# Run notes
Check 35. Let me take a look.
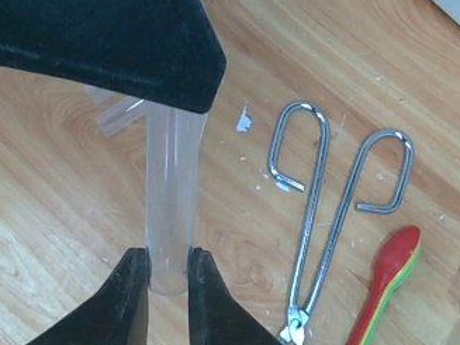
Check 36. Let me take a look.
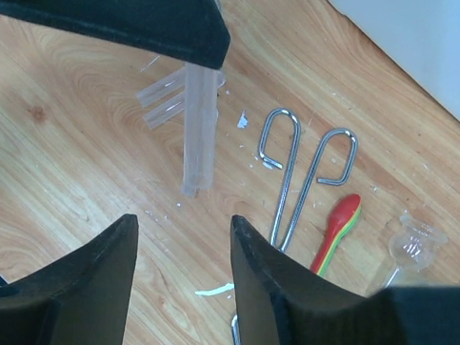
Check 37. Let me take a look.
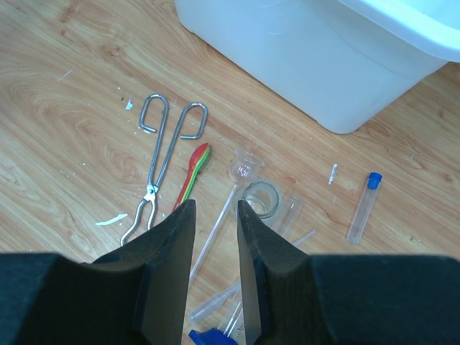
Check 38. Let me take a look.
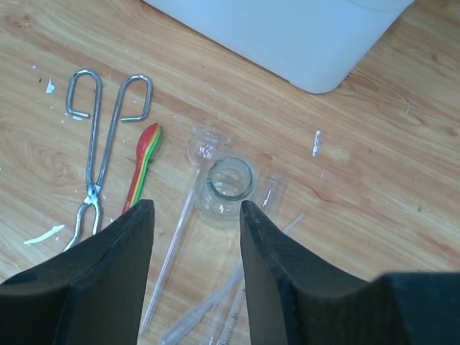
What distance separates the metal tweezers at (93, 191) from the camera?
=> 12.3 inches
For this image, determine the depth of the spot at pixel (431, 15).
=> 16.0 inches
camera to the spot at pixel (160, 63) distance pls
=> 14.1 inches
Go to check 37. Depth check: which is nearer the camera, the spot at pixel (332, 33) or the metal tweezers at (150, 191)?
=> the spot at pixel (332, 33)
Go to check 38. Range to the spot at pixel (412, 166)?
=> 13.8 inches
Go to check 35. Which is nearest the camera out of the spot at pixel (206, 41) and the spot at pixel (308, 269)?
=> the spot at pixel (206, 41)
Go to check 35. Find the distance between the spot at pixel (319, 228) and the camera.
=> 11.8 inches
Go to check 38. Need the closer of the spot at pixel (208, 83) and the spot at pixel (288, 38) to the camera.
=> the spot at pixel (288, 38)
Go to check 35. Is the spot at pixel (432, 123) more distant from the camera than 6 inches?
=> yes
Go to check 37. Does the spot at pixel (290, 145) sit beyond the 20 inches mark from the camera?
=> no
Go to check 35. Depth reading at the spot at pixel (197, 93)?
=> 4.4 inches
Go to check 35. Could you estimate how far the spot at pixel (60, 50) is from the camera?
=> 3.8 inches
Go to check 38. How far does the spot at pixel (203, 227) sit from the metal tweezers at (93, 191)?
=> 3.9 inches
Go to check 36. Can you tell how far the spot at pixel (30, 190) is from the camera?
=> 11.5 inches
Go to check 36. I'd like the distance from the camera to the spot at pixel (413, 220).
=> 12.0 inches
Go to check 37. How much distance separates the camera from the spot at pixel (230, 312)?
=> 10.8 inches
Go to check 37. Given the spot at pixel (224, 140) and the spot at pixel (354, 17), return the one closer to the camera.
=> the spot at pixel (354, 17)
